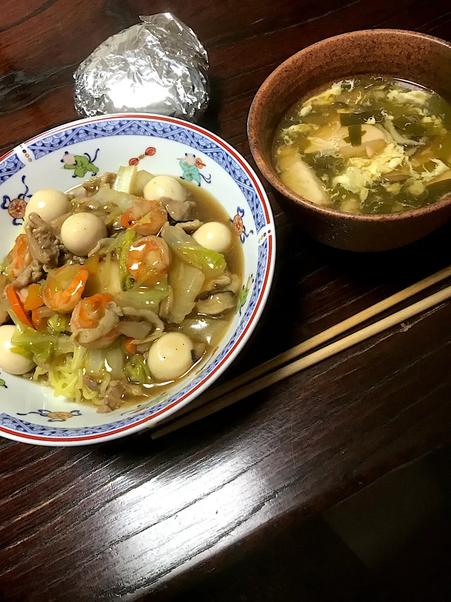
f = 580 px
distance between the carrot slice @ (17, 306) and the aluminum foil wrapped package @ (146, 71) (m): 0.23
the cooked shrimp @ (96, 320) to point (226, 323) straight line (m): 0.08
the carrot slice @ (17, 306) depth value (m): 0.39
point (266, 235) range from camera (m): 0.36
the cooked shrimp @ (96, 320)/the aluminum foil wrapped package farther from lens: aluminum foil wrapped package
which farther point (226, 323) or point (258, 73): point (258, 73)
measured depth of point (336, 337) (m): 0.39
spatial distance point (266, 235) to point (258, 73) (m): 0.21
